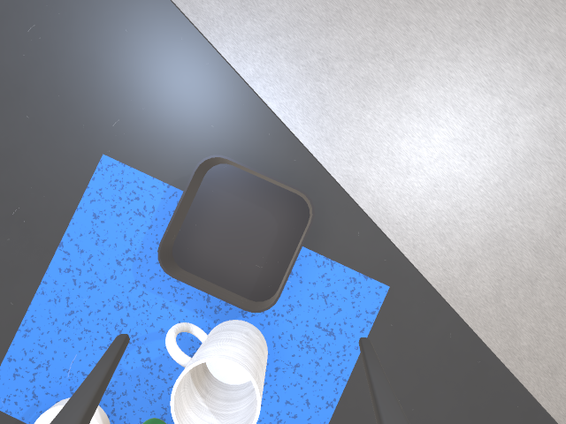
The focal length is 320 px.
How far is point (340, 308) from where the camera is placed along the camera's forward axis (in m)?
0.39

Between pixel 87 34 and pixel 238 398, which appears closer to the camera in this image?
pixel 238 398

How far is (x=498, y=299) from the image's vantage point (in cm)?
104.2

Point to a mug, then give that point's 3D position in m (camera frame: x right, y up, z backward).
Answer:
[219, 381], at (-0.077, -0.207, -0.386)

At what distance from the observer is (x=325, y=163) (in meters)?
1.06

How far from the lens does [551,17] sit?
1.08 m

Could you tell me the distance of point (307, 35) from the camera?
42.58 inches

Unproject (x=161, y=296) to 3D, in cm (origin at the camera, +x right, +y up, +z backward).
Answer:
(-15.2, -10.6, -39.5)

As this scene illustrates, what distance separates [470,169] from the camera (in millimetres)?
1059

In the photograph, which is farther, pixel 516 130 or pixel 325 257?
pixel 516 130

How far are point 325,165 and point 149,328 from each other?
798 millimetres

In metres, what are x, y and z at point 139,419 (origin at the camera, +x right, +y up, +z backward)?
(-0.177, -0.256, -0.390)

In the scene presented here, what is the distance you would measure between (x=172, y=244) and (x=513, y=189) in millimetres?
1130

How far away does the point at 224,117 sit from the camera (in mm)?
403

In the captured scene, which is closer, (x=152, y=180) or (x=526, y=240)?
(x=152, y=180)

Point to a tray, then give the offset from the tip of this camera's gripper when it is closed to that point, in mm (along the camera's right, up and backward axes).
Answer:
(236, 233), offset (-43, 23, -269)

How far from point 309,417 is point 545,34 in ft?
4.57

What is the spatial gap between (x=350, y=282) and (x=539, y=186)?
1.03 metres

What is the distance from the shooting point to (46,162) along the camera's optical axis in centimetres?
40.3
